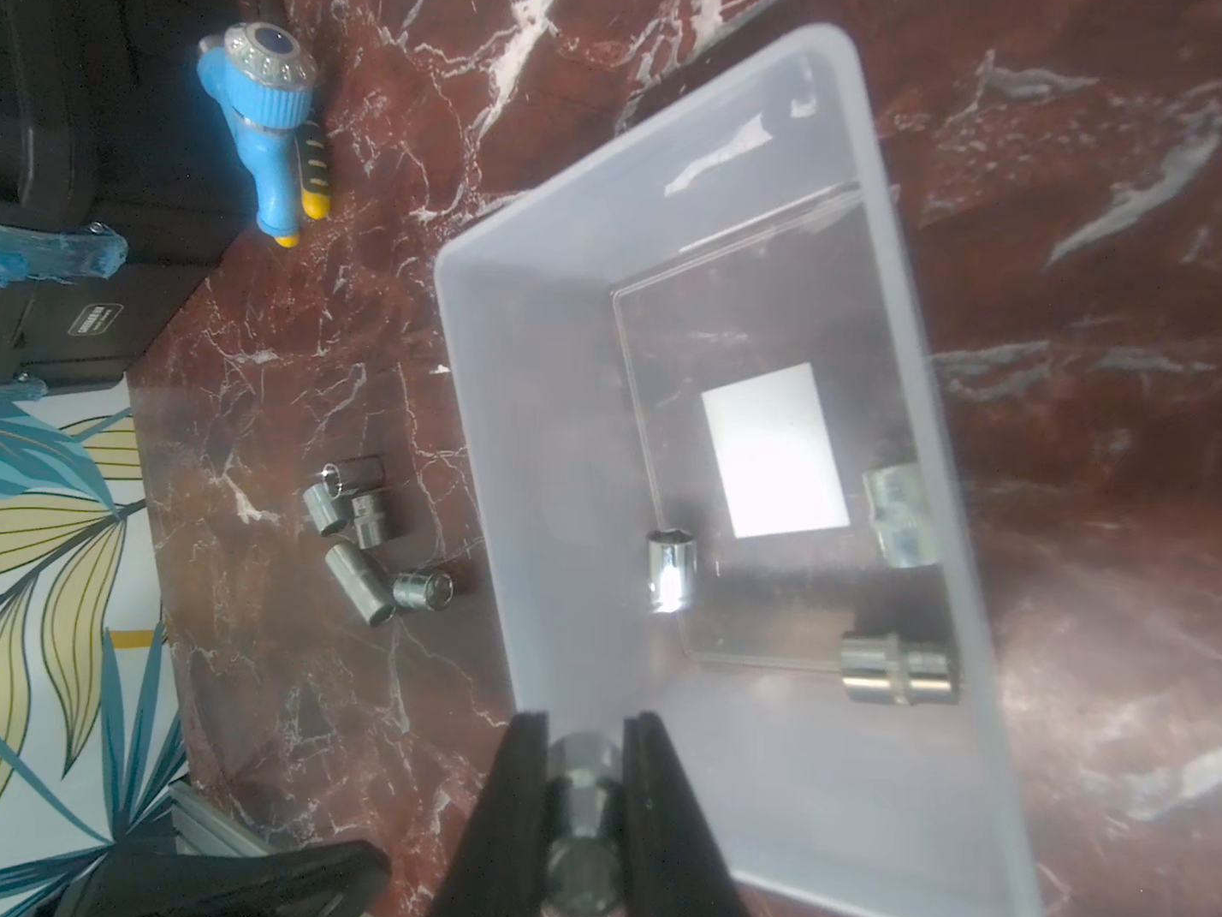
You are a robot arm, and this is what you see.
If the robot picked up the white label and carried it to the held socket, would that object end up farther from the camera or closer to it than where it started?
Closer

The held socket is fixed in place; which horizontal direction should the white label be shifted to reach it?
Left

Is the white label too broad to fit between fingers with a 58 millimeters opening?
No

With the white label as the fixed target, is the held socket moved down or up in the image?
Up

